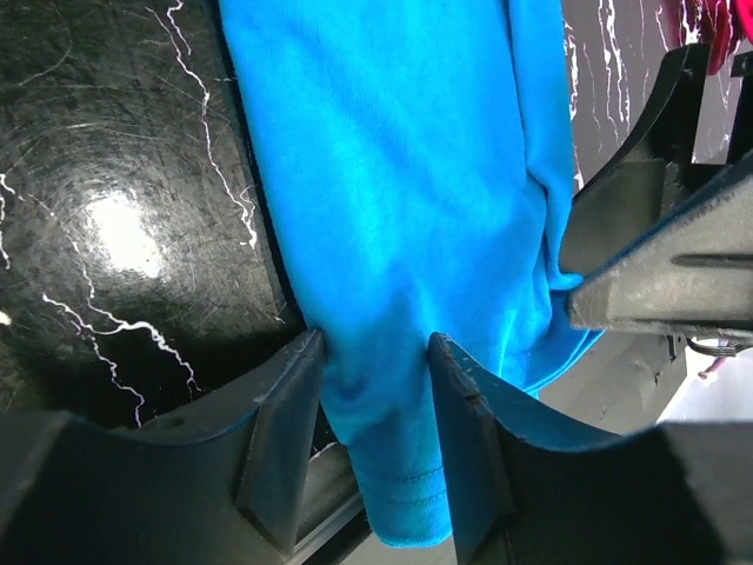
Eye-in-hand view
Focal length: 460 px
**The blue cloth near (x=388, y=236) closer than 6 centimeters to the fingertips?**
yes

